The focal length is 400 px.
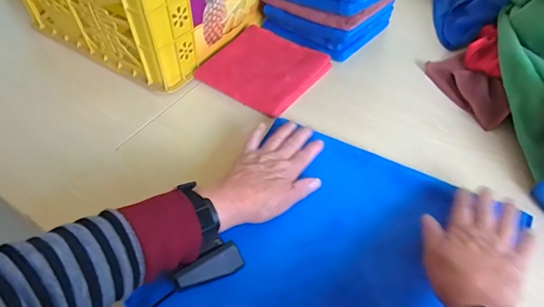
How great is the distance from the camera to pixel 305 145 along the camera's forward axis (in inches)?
20.13

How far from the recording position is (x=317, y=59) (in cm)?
66.8

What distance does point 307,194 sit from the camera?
0.47m

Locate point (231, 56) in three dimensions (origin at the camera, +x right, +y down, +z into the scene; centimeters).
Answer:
(-6.7, -16.1, 66.7)

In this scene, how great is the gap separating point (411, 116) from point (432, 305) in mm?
310

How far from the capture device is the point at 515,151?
55.1 cm

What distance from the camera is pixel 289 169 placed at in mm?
470

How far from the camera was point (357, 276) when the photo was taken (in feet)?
1.42

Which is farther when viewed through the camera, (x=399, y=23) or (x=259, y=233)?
(x=399, y=23)

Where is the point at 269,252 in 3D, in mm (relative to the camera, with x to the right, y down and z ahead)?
(-2, 108, 435)

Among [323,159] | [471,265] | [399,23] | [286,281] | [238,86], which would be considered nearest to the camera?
[471,265]

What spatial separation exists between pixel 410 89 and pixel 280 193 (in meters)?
0.34

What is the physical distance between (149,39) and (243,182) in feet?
0.95

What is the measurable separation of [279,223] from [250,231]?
0.04m

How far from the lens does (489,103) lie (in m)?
0.59

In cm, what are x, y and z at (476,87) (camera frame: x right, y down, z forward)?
(31.7, -10.2, 61.7)

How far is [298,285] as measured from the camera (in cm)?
42.2

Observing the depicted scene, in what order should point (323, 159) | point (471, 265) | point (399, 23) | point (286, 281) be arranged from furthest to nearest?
point (399, 23)
point (323, 159)
point (286, 281)
point (471, 265)

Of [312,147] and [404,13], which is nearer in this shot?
[312,147]

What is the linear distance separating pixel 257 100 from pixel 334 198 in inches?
8.26

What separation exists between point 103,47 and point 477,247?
2.038 feet

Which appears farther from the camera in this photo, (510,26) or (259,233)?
(510,26)

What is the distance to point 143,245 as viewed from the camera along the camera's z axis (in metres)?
0.35
